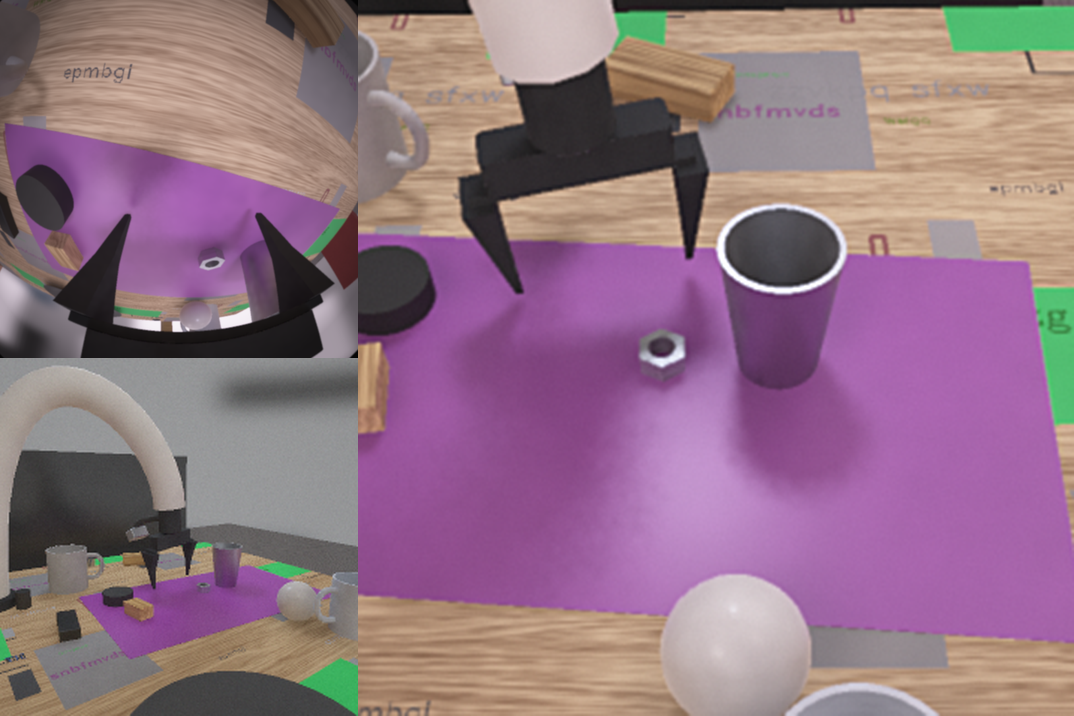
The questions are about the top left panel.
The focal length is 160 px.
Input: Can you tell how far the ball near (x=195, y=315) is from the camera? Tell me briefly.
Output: Close to 8.2 in.
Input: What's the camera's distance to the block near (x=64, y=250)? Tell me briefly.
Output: Around 4.7 in.
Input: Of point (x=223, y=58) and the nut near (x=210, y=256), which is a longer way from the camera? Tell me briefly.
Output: That's the nut near (x=210, y=256).
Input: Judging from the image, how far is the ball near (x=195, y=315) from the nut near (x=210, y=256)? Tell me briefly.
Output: Estimated: 7.3 in.
